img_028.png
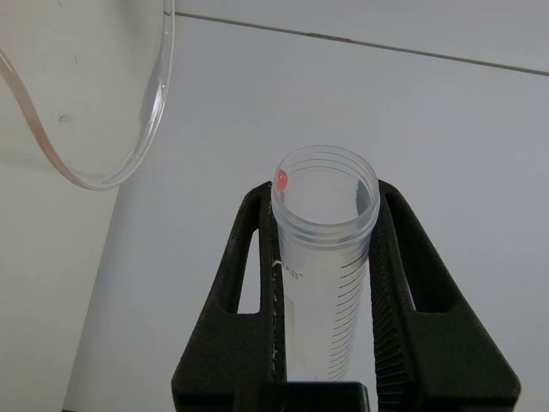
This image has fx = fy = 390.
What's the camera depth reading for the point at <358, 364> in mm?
about 377 mm

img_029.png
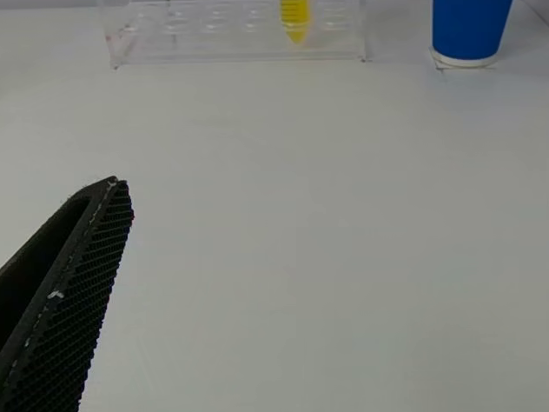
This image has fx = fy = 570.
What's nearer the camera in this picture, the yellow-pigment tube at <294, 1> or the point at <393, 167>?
the point at <393, 167>

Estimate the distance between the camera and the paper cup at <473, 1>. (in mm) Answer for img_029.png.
about 454 mm

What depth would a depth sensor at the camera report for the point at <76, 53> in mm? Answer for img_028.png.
about 259 mm

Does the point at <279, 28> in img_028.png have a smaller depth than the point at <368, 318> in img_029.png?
no

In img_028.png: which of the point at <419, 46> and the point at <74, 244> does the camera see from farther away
the point at <419, 46>

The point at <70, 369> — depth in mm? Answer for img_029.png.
about 91 mm

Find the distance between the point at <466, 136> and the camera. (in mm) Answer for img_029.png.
about 402 mm

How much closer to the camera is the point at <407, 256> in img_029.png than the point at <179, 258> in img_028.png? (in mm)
58 mm

